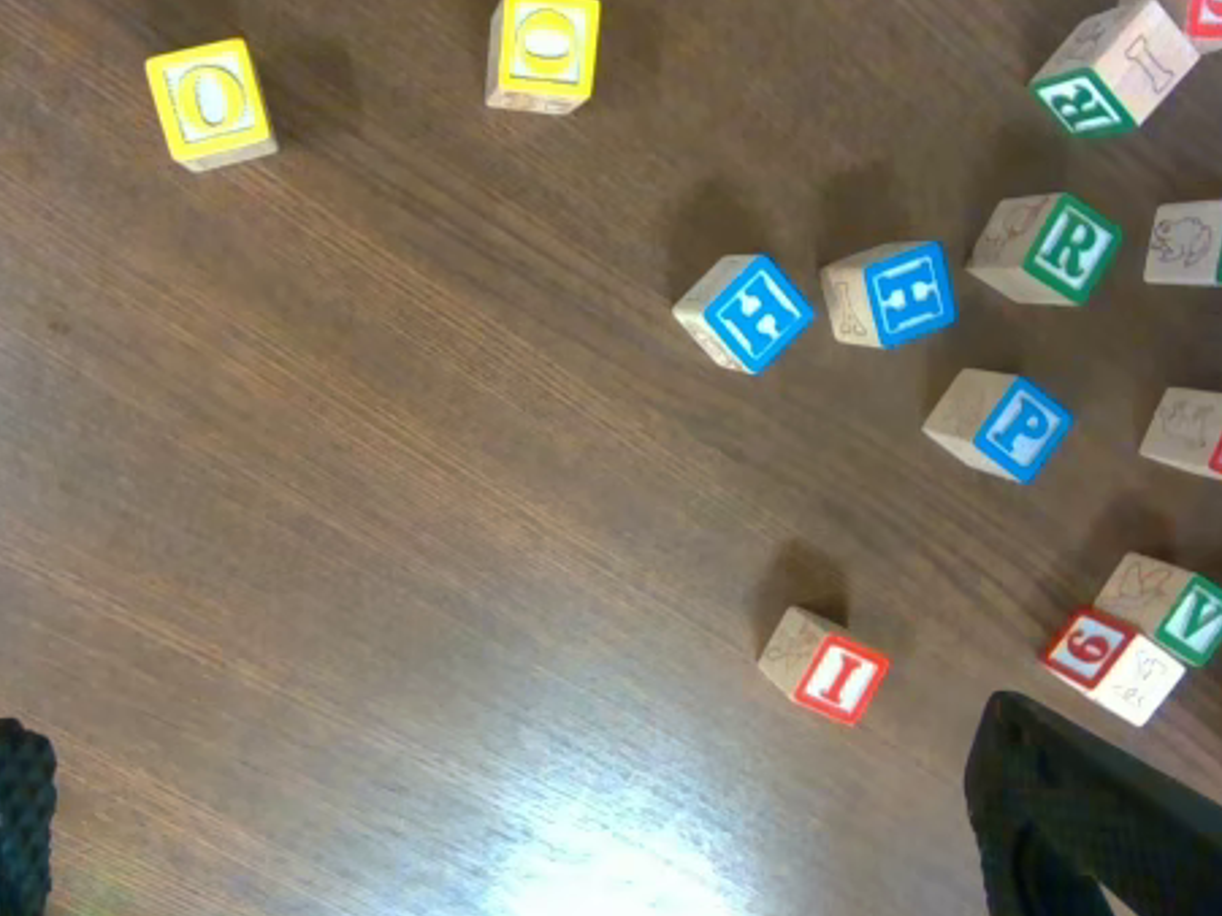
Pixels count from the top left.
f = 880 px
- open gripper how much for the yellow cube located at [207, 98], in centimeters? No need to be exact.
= 3
